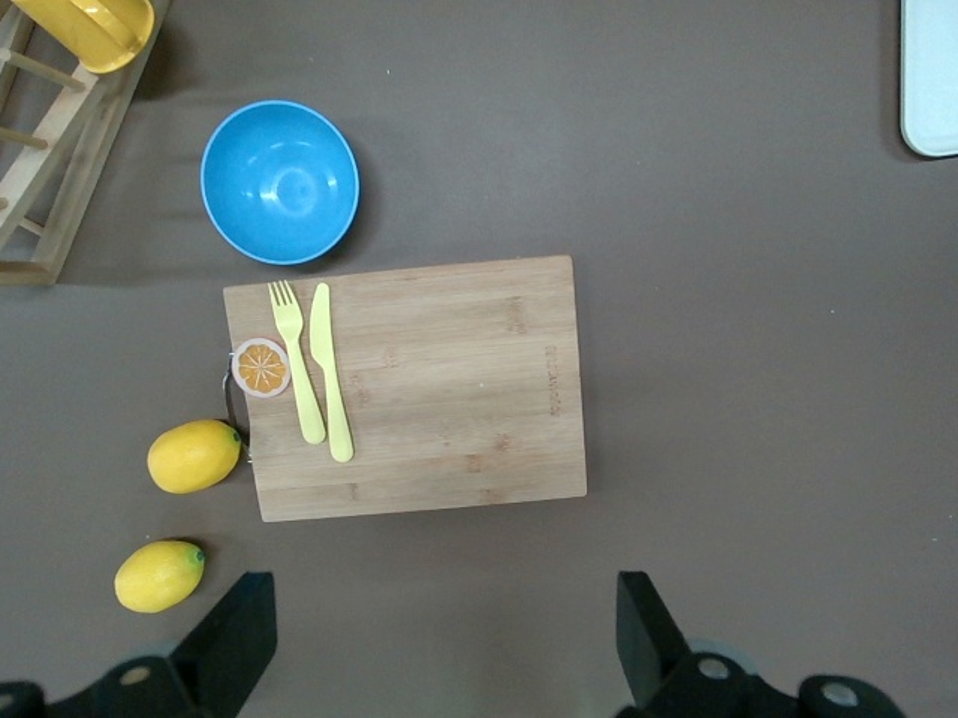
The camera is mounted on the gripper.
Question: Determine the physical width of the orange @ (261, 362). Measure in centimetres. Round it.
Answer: about 5 centimetres

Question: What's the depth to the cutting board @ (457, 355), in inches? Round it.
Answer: about 22 inches

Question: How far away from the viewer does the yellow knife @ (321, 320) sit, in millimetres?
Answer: about 550 millimetres

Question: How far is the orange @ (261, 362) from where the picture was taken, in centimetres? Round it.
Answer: about 56 centimetres

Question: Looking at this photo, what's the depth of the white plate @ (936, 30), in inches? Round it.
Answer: about 20 inches

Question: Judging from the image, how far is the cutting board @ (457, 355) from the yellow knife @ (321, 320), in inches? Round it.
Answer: about 5 inches

